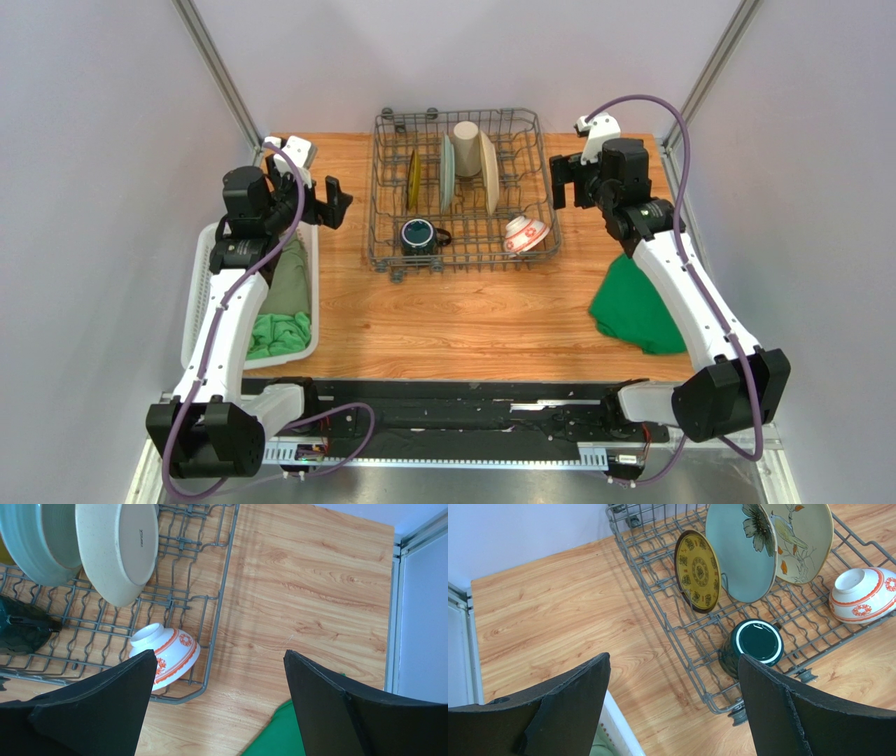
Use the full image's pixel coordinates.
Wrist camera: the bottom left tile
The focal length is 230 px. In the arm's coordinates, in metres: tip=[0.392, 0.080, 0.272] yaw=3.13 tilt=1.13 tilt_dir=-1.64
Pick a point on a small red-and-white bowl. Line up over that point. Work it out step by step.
Small red-and-white bowl: pixel (165, 656)
Going straight down, the gripper lands at: (208, 672)
Error right in the picture ≈ -0.057 m
Error up in the picture ≈ 0.018 m
Picture right, in the arm's axes = (cos(yaw), sin(yaw)) = (cos(3.13), sin(3.13)) = (-1.000, 0.012)
Picture up, in the arm's axes = (-sin(yaw), cos(yaw)) = (-0.012, -1.000)
Move = error right · picture right + error up · picture up = -0.057 · (-1.000, 0.012) + 0.018 · (-0.012, -1.000) = (0.057, -0.019) m
New position = tip + move = (0.392, 0.080) + (0.057, -0.019) = (0.449, 0.061) m
Length of the move = √(0.057² + (-0.019)²) = 0.060 m
Already lined up (within 0.02 m)? 0.060 ≥ 0.02, so no
